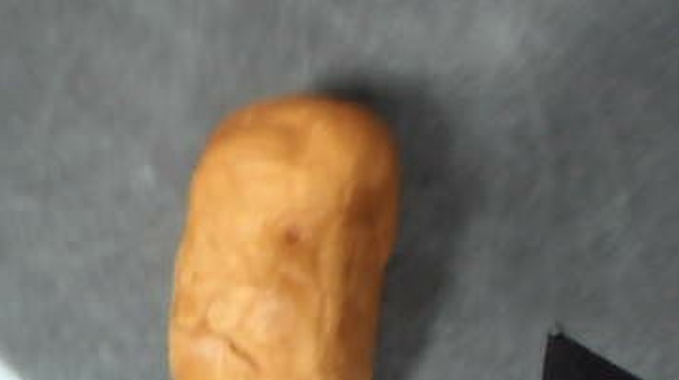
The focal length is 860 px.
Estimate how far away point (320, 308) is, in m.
0.191
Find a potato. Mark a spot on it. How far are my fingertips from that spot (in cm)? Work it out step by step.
Where the fingertips would meet: pixel (257, 368), depth ≈ 12.3 cm
Potato: pixel (288, 236), depth ≈ 19.2 cm
Forward = object depth - fingertip depth = 19.2 - 12.3 = 6.9 cm
Right of the fingertips ≈ 0.7 cm
Down from the fingertips ≈ -1.3 cm
Total distance = √(forward² + right² + down²) = √(6.9² + 0.7² + (-1.3)²) = 7.1 cm
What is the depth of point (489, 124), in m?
0.231
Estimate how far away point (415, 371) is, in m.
0.236
